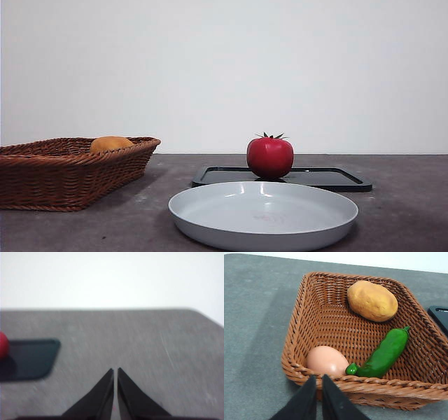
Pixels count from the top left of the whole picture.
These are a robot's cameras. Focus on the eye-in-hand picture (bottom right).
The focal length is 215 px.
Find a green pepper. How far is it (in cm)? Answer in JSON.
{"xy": [384, 354], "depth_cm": 27.6}
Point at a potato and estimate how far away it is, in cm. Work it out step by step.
Pixel: (372, 301)
Edges: (347, 290), (396, 312)
Apparent size = sqrt((396 - 347)^2 + (312 - 290)^2) = 54 px
Physical size ≈ 9.5 cm
Distance from the camera = focal length * physical size / apparent size = 215 * 9.5 / 54 = 37.8 cm
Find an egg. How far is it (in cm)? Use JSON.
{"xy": [326, 361], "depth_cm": 24.2}
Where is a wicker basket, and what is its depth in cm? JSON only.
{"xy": [306, 317], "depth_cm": 31.6}
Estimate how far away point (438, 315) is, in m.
0.452
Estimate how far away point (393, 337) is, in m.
0.301
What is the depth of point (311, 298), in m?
0.378
